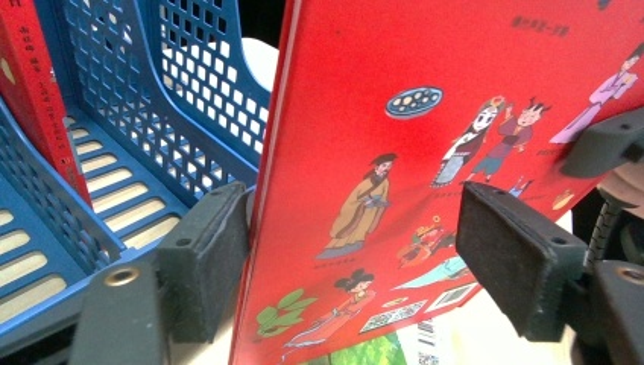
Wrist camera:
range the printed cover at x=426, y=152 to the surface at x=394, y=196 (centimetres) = 1.9
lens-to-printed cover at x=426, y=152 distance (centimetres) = 10.1
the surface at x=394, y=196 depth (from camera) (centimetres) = 11.1
